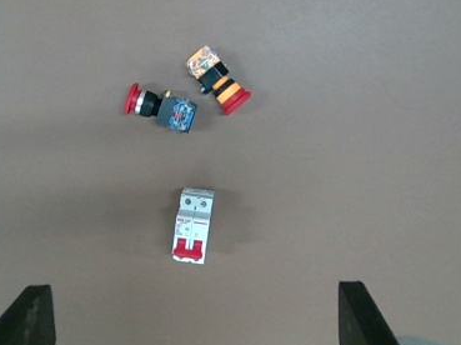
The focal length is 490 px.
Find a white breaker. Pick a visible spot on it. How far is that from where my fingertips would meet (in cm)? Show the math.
Where the fingertips would meet: at (195, 291), depth ≈ 16.4 cm
White breaker: at (193, 220), depth ≈ 51.8 cm
Ahead = object depth - fingertip depth = 51.8 - 16.4 = 35.4 cm
Right of the fingertips ≈ -2.6 cm
Down from the fingertips ≈ 5.3 cm
Distance = √(ahead² + right² + down²) = √(35.4² + (-2.6)² + 5.3²) = 35.9 cm
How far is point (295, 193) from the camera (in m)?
0.575
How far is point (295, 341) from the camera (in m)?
0.595
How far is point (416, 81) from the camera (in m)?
0.557
